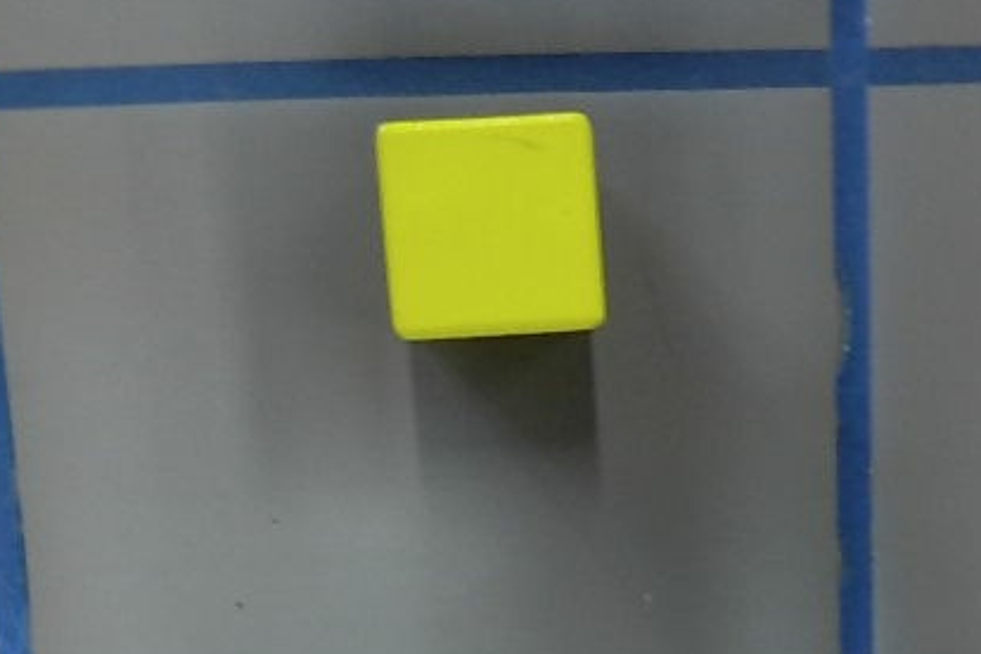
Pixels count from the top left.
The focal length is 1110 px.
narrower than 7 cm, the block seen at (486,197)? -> yes
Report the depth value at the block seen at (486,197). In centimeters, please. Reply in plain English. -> From the viewpoint of this photo, the block seen at (486,197) is 25.4 cm away.
